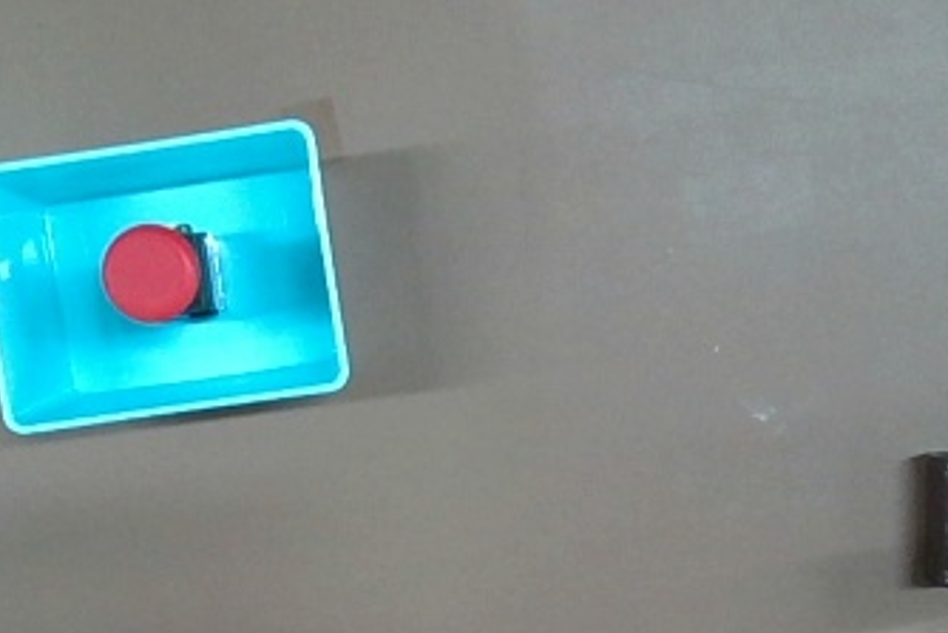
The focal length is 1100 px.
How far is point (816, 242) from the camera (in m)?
0.507
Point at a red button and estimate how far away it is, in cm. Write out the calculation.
Pixel: (151, 265)
Edges: (103, 273), (202, 273)
Span in the image = 202 - 103 = 99 px
Actual span ≈ 3.9 cm
Distance from the camera = focal length · actual span / span in the image = 1100 · 3.9 / 99 = 43.3 cm
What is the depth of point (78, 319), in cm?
51.5
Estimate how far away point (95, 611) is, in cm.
53.6
